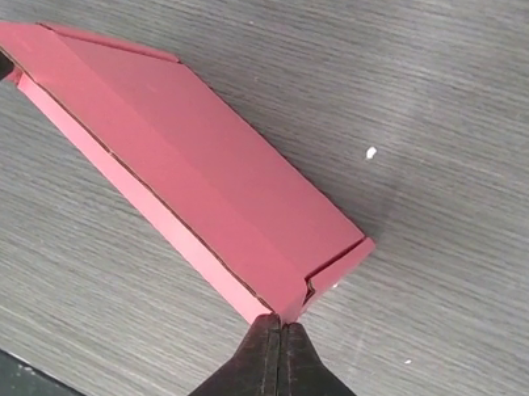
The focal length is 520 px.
distance from fingertips to the pink box at [257, 231]: 3 cm.
